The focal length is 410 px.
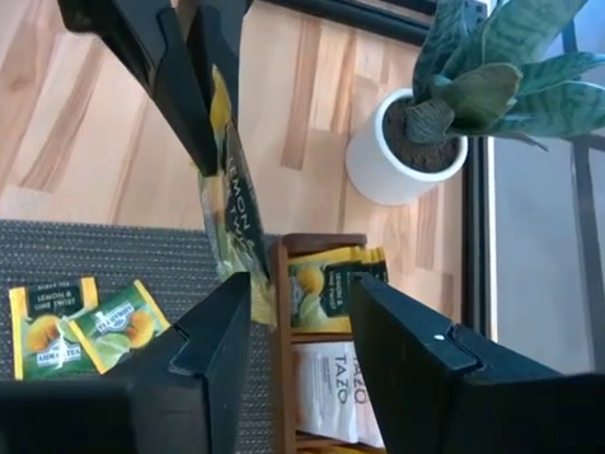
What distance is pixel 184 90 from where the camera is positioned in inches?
4.93

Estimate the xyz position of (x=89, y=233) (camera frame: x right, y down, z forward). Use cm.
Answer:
(-18.8, 0.6, 34.9)

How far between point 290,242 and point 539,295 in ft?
4.84

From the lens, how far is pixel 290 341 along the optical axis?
327 mm

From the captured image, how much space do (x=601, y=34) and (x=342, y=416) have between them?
247.6 cm

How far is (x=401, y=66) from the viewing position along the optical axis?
0.50m

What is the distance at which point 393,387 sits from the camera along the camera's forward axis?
8.2 cm

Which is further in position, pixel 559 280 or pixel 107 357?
pixel 559 280

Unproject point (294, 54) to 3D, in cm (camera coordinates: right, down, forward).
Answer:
(-1.0, -19.5, 46.5)

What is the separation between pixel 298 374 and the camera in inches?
13.08

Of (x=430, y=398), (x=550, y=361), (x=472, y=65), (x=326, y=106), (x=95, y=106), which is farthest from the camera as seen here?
(x=550, y=361)

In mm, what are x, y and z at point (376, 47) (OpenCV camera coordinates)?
(88, -215, 502)

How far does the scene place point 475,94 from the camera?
0.864 feet

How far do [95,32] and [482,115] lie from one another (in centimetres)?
24.3

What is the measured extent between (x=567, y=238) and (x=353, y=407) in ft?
5.44

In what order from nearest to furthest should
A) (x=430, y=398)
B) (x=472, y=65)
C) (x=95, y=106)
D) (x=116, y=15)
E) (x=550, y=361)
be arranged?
(x=430, y=398), (x=116, y=15), (x=472, y=65), (x=95, y=106), (x=550, y=361)

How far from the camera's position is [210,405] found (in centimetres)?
5.8

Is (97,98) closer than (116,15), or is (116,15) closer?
(116,15)

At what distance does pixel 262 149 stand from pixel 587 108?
0.27 meters

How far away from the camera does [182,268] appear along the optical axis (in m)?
0.36

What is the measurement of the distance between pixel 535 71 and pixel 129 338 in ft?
1.22

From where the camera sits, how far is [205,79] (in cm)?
13.0

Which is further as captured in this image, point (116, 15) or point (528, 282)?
point (528, 282)
